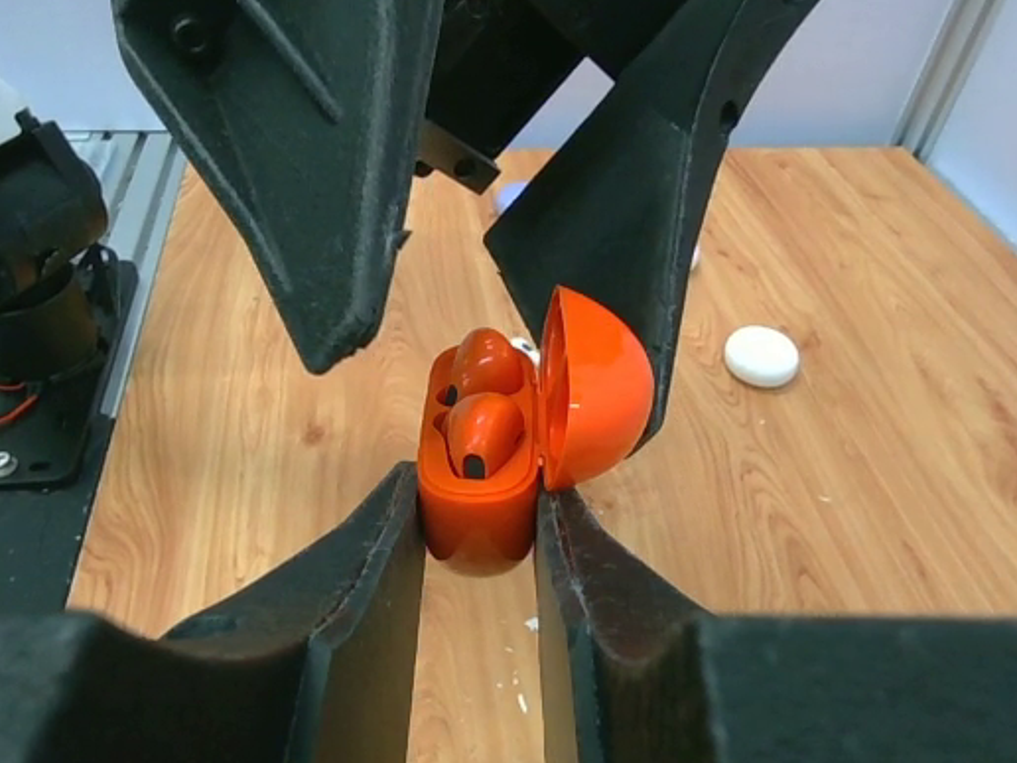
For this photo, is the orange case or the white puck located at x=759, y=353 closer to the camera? the orange case
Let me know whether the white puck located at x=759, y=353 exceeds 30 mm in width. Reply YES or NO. YES
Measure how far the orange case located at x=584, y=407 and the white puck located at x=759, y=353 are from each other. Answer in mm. 422 mm
